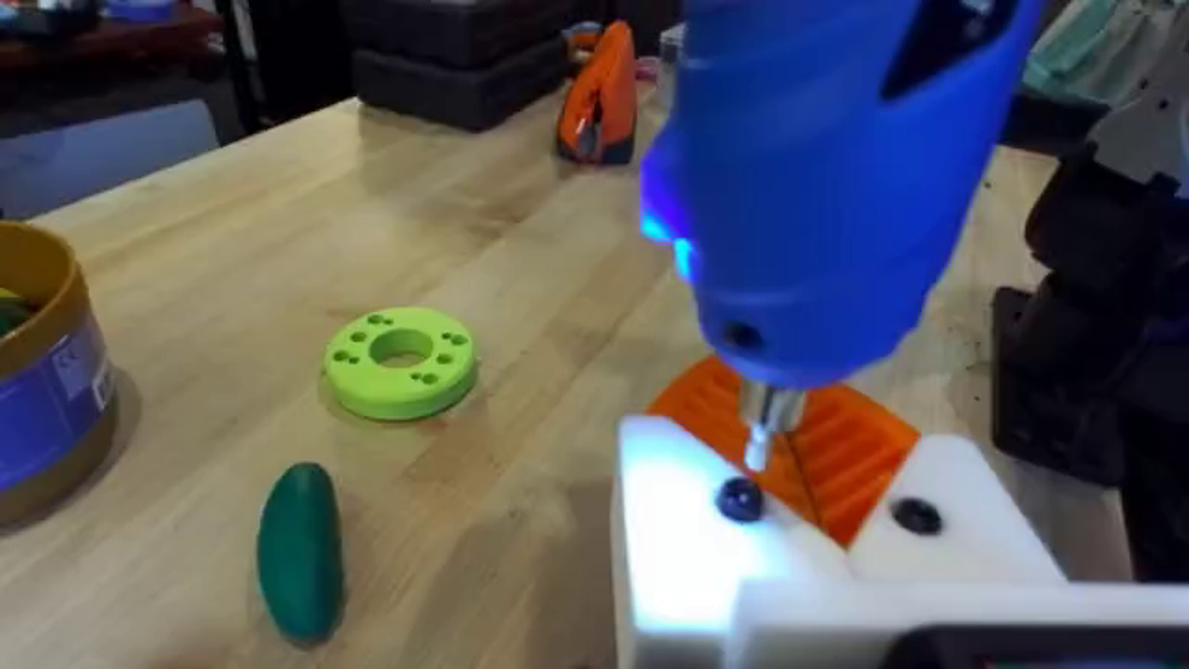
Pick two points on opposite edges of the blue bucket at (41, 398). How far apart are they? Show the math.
True size ~ 12.8 cm
Edge pixels: (60, 238), (60, 500)
Size in pixels = 500 - 238 = 262 px
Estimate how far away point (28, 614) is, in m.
0.285
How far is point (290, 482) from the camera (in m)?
0.315
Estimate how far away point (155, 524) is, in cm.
32.3
